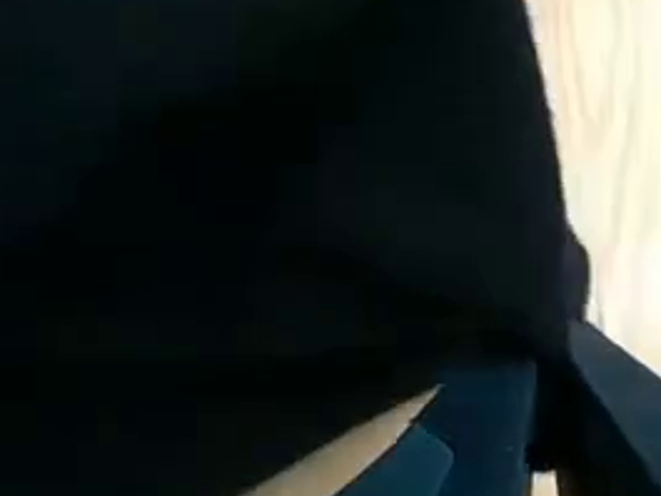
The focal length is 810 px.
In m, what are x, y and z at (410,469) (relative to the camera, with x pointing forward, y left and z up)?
(0.066, -0.007, -0.018)

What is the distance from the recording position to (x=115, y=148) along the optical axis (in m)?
0.125

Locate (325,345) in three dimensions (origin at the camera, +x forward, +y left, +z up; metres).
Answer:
(0.129, 0.000, -0.015)

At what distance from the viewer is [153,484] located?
120mm

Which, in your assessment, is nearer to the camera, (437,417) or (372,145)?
(437,417)

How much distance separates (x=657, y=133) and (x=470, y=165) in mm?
69

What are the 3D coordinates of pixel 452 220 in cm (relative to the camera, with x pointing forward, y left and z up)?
(12.6, -2.0, 0.4)

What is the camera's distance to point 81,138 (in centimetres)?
12.4

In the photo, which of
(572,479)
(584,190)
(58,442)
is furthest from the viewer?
(584,190)

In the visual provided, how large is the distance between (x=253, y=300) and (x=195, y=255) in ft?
0.036

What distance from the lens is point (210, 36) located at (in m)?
0.129

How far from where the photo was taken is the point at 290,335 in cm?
12.8

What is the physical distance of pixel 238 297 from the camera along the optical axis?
0.128 meters

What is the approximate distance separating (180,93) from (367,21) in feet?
0.105

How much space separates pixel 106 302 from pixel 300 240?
30mm

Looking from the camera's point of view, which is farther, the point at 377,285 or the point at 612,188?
the point at 612,188

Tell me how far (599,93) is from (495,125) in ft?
0.178

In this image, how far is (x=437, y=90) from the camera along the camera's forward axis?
0.129m

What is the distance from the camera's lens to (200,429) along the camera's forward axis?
4.87 inches

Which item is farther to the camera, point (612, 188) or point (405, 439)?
point (612, 188)

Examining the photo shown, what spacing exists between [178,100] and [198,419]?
48 millimetres

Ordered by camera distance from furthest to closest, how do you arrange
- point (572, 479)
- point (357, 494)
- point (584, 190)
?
point (584, 190) → point (572, 479) → point (357, 494)

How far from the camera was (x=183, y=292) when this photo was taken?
0.126 metres
